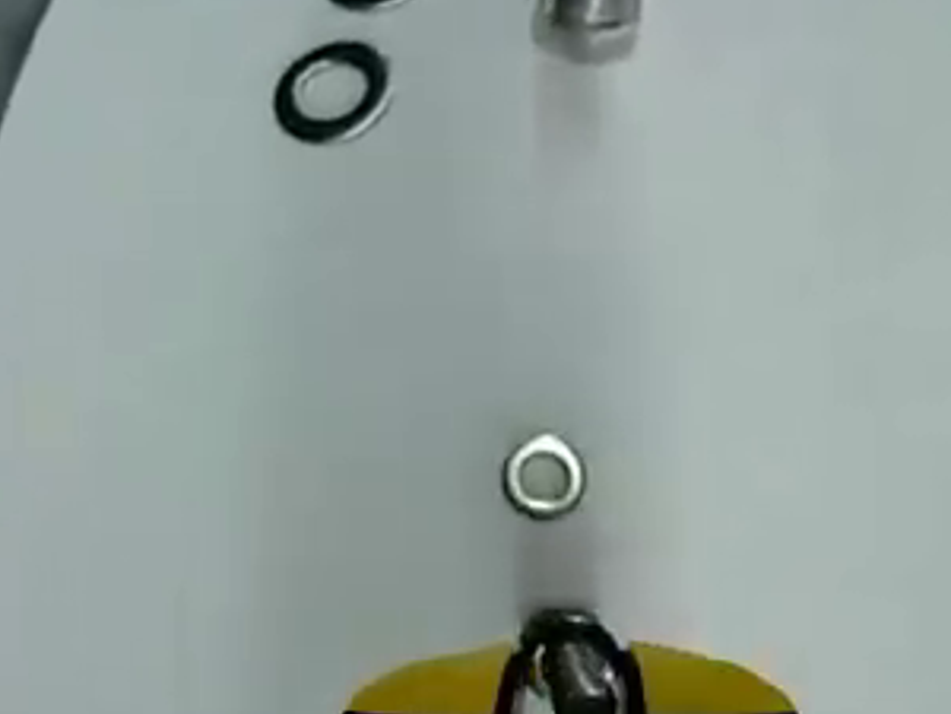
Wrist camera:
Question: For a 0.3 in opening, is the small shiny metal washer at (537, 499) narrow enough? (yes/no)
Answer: no

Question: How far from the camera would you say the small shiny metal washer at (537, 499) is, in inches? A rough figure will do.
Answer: around 6 in

